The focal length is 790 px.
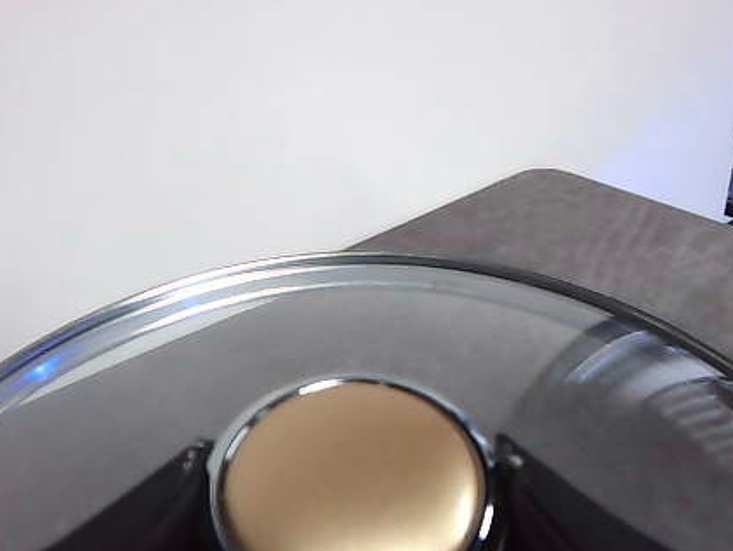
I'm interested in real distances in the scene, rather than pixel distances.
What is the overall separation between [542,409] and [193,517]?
99 mm

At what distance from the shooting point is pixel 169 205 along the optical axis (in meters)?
0.86

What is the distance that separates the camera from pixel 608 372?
0.18 metres

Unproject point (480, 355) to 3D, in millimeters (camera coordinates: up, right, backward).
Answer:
(-19, 28, -191)

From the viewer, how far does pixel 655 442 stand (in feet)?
0.56

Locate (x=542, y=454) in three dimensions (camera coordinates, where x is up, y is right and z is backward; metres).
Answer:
(-0.040, 0.040, -0.177)

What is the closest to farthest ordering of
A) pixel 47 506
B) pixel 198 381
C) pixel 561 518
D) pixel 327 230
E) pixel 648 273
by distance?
pixel 561 518, pixel 47 506, pixel 198 381, pixel 648 273, pixel 327 230

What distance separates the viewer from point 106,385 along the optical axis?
0.610 feet

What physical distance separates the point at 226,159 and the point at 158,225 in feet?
0.34

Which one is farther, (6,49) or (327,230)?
(327,230)

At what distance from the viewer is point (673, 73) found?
1.42 meters

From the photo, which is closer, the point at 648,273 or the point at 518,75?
the point at 648,273

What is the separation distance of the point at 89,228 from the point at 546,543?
2.552 feet

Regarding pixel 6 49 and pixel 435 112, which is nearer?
pixel 6 49

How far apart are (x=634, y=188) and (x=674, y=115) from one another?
0.15 metres

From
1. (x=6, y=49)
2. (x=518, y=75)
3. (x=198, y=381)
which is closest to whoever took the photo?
(x=198, y=381)

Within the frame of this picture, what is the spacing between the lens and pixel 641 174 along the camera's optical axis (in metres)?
1.49

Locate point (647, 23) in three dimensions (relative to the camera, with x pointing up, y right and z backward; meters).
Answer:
(0.406, 0.452, -1.303)

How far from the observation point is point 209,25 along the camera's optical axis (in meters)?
0.80

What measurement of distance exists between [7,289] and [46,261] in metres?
0.04

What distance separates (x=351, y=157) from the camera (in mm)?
1000

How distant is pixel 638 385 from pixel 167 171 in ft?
2.39

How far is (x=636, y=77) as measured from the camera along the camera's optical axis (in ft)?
4.41
